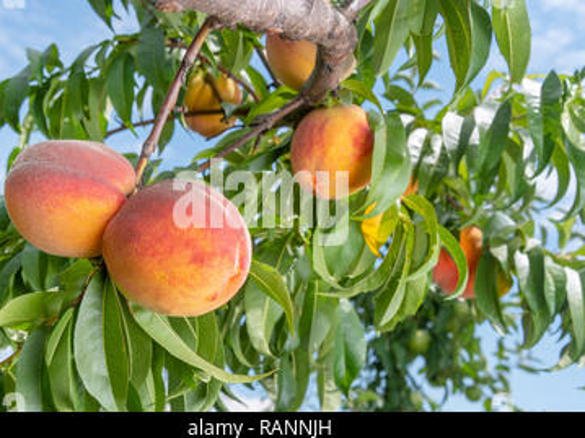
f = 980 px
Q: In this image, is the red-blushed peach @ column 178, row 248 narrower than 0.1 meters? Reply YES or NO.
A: YES
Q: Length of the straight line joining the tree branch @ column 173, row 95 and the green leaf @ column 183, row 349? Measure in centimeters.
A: Around 13.4 centimeters, point to point.
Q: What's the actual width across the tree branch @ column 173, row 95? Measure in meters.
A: Just about 0.007 meters.
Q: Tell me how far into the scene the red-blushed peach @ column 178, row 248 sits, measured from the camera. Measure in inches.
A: Roughly 18.8 inches from the viewpoint.
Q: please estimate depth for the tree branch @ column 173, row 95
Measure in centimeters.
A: Around 52.2 centimeters.
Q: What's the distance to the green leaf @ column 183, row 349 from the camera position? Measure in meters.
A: 0.497 meters.
